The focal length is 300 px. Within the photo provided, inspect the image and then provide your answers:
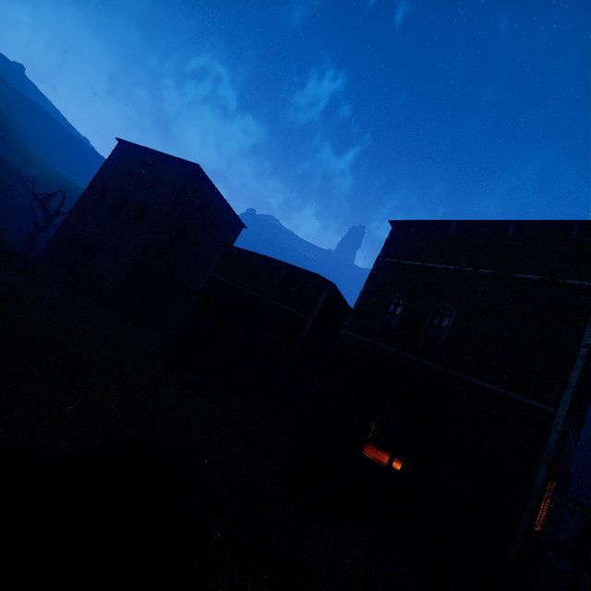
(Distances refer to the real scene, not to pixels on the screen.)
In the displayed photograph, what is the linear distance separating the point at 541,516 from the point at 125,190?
27.2 metres

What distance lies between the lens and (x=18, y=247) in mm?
24969

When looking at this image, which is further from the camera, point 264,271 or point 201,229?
point 201,229

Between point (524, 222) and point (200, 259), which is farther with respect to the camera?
point (200, 259)

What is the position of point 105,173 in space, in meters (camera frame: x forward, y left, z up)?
(22.12, 14.21, 9.16)

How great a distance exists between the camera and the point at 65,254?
20609mm

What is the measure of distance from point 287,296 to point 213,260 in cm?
1207

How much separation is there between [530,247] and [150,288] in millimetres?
21266

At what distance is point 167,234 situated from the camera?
2023 centimetres

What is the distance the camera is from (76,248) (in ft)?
67.4

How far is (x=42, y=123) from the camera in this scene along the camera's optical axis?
246 feet

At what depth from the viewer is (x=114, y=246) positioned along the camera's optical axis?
1977 centimetres

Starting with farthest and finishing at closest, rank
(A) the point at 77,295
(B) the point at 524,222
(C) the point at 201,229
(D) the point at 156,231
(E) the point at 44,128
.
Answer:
(E) the point at 44,128 → (C) the point at 201,229 → (D) the point at 156,231 → (A) the point at 77,295 → (B) the point at 524,222

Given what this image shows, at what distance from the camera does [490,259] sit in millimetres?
11094

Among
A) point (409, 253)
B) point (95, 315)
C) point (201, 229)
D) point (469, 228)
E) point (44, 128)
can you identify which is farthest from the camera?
point (44, 128)

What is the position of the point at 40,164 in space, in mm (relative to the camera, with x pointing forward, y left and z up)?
(60062, 51898, 26559)

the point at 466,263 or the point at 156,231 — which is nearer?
the point at 466,263

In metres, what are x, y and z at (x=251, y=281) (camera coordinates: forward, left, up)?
(17.52, 2.60, 0.85)

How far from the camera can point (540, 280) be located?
32.0ft

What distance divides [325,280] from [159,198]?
13.2 m

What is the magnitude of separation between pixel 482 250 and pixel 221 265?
14.1 m

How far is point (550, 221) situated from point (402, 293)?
5521 mm

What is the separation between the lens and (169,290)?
886 inches
